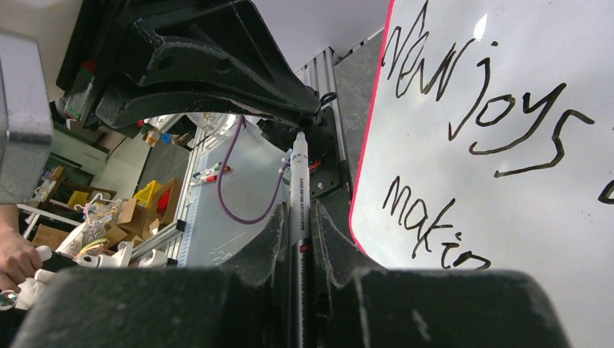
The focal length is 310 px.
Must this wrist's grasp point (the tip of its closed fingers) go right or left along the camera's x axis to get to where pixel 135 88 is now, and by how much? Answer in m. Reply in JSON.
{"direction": "left", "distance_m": 0.069}

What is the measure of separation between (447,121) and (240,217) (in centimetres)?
51.4

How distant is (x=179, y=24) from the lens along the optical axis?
0.13m

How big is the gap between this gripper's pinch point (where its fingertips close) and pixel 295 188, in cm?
1.1

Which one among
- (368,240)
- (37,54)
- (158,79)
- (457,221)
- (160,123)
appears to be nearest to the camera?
(37,54)

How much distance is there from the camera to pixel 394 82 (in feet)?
0.98

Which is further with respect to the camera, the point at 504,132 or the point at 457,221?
the point at 457,221

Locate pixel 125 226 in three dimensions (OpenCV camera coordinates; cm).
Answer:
(-154.0, 44.3, 266.7)

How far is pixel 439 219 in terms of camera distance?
0.27 metres

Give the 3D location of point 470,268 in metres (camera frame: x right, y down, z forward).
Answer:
(0.127, 0.072, 0.240)

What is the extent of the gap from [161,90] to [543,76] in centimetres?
20.2

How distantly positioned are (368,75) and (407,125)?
34.5 cm

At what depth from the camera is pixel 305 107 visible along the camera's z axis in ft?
0.65

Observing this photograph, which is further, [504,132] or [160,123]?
[160,123]

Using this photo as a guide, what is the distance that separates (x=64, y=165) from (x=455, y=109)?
225.37 inches

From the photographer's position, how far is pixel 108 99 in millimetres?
126

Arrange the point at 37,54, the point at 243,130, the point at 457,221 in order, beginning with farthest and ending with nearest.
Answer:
1. the point at 243,130
2. the point at 457,221
3. the point at 37,54

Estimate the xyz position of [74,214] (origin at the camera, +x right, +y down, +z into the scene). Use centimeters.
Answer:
(-297.8, 50.7, 399.9)

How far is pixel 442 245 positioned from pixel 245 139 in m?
0.65

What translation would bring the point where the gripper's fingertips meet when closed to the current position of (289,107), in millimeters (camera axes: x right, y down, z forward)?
(-8, -57, 41)

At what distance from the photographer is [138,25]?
0.356 ft

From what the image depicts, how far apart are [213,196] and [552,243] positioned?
724 millimetres

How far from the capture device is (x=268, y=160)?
2.315 ft

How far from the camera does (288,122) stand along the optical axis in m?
0.20

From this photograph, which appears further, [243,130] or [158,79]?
[243,130]

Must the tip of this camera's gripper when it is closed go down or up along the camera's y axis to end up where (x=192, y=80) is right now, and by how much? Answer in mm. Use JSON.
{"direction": "up", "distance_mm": 60}

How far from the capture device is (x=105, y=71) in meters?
0.12
